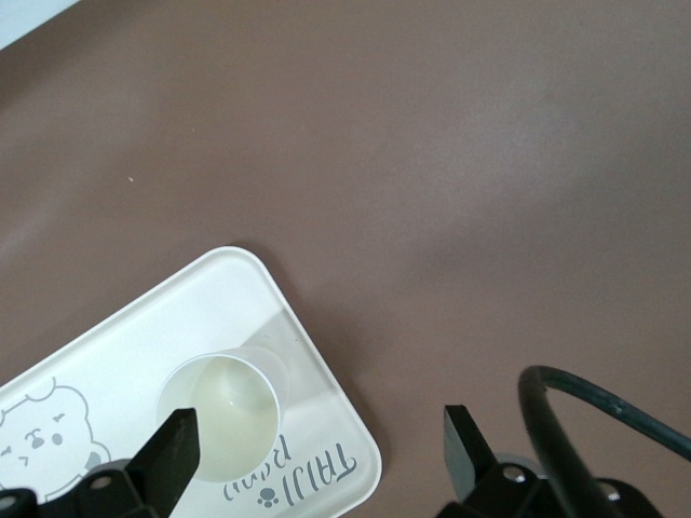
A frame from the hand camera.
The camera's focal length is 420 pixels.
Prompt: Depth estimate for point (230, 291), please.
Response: 0.326 metres.

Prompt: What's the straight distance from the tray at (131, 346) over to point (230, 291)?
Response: 0.093 metres.

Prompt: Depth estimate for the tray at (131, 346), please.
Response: 0.331 metres.

